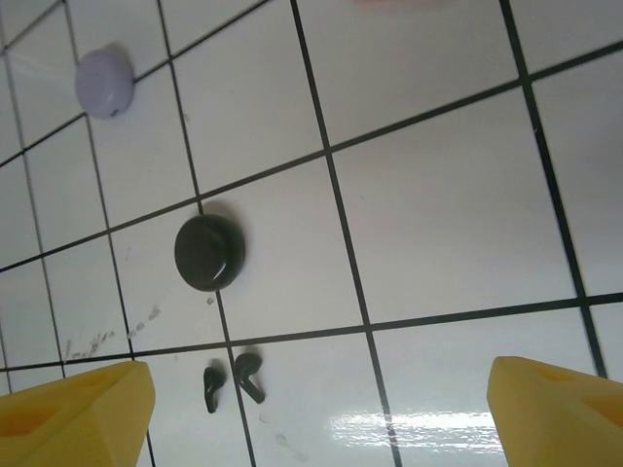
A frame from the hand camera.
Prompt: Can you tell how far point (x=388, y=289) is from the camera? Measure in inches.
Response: Around 8.0 inches.

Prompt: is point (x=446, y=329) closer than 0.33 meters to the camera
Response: Yes.

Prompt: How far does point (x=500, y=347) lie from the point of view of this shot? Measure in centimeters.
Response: 17.9 centimeters from the camera.

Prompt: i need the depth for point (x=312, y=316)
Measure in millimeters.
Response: Its depth is about 225 millimeters.

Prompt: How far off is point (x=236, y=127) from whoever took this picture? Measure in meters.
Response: That's 0.243 meters.

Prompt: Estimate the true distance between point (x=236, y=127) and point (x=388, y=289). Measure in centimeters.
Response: roughly 13.7 centimeters

